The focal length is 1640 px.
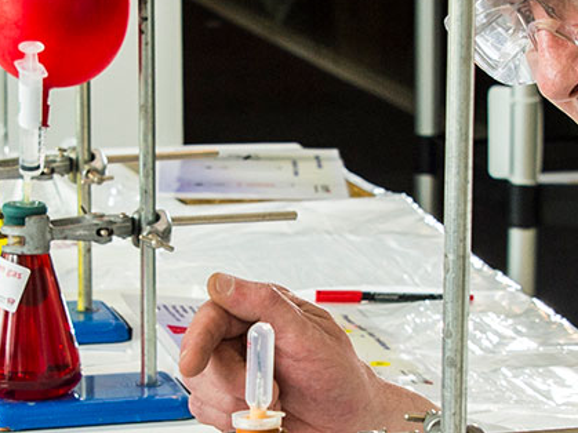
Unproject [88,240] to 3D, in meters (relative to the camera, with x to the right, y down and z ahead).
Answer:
(-0.19, 0.02, 1.52)

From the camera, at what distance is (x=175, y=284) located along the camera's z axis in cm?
199

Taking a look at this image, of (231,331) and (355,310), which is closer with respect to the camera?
(231,331)

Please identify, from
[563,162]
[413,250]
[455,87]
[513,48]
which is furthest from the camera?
[563,162]

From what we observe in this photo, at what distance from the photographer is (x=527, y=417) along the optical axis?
1.52m

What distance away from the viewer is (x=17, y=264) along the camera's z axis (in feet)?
4.71

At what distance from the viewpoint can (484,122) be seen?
6.04m

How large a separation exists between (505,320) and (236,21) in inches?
134

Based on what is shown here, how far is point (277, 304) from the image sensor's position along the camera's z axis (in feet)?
3.89

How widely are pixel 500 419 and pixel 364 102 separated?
4.20 meters

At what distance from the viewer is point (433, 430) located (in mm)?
845

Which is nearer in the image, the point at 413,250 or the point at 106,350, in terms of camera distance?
the point at 106,350

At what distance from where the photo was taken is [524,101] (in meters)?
3.01

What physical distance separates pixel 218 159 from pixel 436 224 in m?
0.38

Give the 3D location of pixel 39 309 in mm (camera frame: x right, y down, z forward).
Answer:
(-226, 85, 1489)

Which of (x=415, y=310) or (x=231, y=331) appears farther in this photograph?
(x=415, y=310)

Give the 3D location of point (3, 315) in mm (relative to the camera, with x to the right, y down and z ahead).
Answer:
(-257, 89, 1479)

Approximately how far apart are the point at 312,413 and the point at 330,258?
37.1 inches

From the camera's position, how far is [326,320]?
1.21 meters

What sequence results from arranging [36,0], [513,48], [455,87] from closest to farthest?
[455,87], [513,48], [36,0]

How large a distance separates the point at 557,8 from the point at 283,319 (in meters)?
0.30

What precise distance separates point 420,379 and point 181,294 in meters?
0.43

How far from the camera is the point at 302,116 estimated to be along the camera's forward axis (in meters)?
5.53
